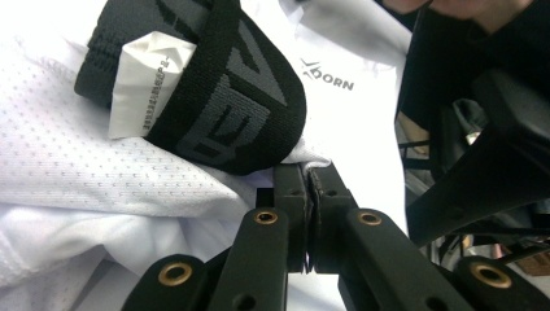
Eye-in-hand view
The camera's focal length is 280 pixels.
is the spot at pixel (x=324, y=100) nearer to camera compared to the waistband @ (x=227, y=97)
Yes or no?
No
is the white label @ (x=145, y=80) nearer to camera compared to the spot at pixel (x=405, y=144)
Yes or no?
Yes
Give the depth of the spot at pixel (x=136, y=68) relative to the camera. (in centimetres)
6.6 cm
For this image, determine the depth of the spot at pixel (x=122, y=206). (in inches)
3.1 in
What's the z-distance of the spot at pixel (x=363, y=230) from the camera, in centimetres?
6.6 cm
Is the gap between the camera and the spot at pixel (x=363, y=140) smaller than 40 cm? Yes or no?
Yes
